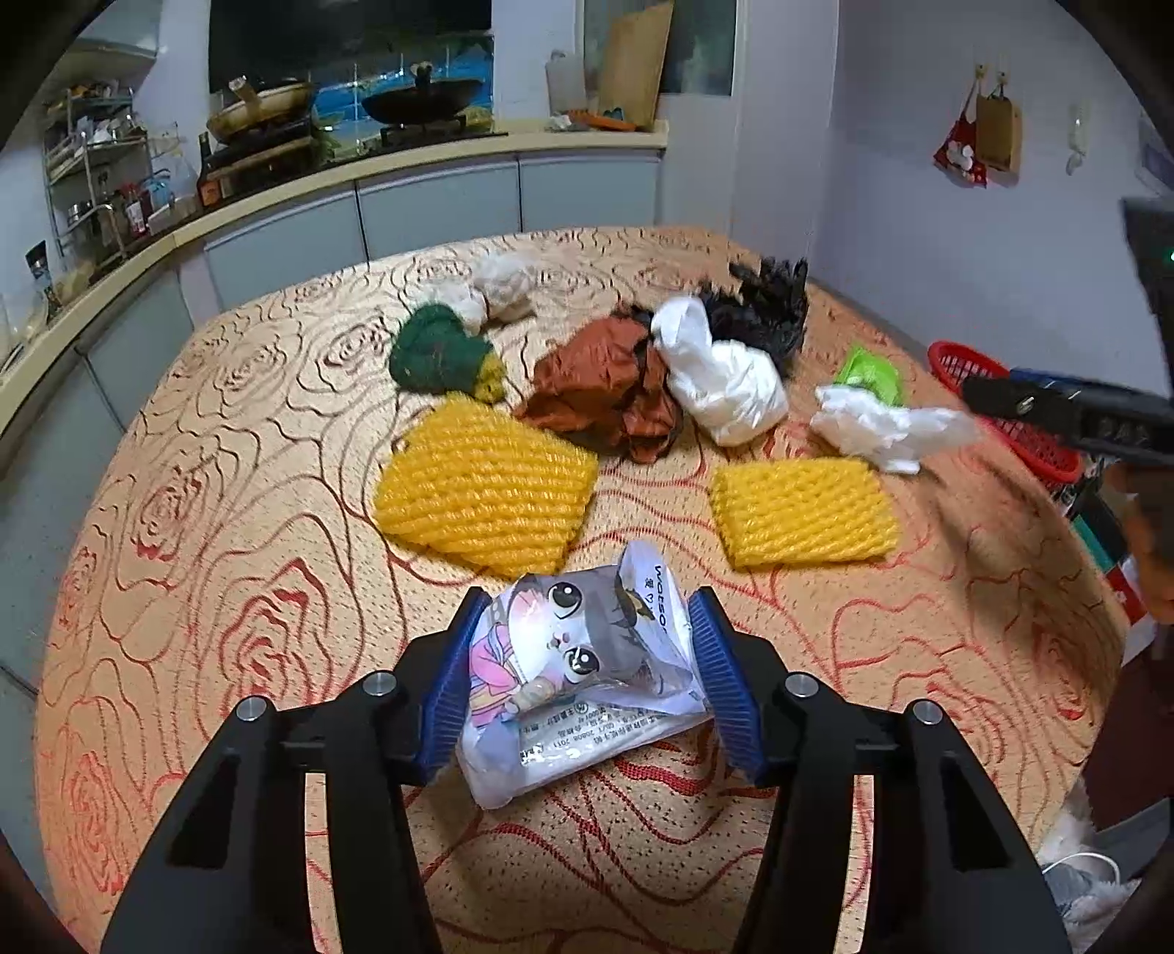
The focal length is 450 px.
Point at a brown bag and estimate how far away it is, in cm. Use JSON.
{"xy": [610, 382], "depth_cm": 17.5}
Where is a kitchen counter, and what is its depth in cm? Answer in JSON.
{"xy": [290, 192], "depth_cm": 62.5}
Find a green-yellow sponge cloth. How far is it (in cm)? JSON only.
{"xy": [441, 353], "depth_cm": 22.2}
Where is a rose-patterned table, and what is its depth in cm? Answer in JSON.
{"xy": [221, 588], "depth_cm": 14.7}
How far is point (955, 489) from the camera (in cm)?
19.6
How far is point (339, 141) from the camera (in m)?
0.926
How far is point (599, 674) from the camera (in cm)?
9.0
